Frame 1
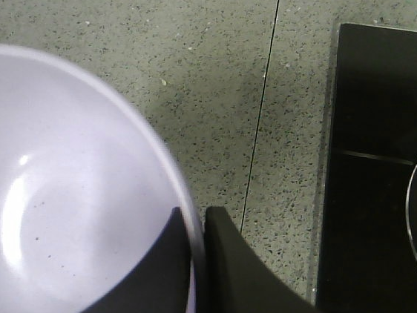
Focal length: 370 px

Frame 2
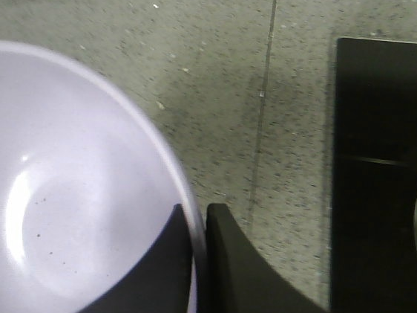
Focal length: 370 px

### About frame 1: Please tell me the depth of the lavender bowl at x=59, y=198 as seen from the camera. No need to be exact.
0.16 m

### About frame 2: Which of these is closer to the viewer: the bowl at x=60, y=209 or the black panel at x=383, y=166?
the bowl

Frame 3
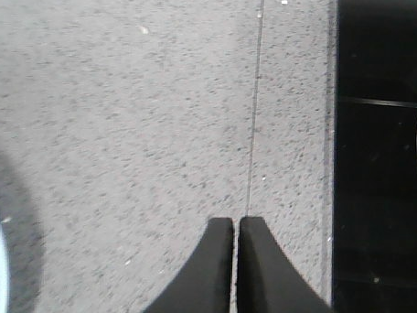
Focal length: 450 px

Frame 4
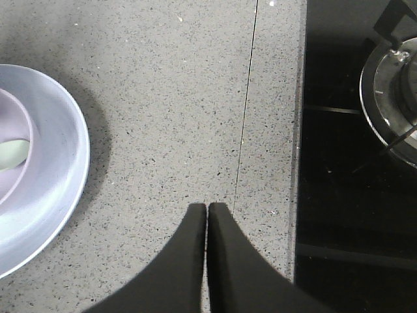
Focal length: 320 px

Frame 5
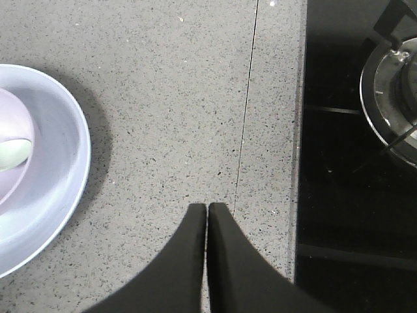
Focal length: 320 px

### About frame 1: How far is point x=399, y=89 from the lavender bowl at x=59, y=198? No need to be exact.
0.29 m

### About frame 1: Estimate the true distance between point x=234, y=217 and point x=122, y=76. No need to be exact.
0.17 m

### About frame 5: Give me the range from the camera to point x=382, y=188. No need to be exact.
0.31 m

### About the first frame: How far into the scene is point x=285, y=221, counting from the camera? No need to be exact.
0.29 m

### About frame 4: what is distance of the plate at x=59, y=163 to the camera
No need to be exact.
0.33 m

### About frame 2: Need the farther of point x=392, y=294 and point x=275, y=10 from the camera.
point x=275, y=10

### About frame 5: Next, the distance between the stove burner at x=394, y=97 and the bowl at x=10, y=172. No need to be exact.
0.40 m

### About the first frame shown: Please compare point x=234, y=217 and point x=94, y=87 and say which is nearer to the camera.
point x=94, y=87

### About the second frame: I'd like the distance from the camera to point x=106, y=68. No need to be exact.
0.35 m

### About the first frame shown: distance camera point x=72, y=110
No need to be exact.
0.14 m

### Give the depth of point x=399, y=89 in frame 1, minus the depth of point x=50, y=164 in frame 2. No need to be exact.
0.17 m

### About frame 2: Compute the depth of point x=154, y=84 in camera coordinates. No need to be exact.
0.34 m

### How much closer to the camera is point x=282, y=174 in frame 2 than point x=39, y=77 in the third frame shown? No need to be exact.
0.05 m

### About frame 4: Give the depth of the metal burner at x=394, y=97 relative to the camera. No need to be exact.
0.33 m

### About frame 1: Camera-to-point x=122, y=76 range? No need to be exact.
0.34 m

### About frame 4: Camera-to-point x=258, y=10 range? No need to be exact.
0.40 m

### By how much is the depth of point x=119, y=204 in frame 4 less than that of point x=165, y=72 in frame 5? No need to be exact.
0.06 m

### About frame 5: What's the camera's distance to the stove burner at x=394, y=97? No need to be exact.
0.33 m

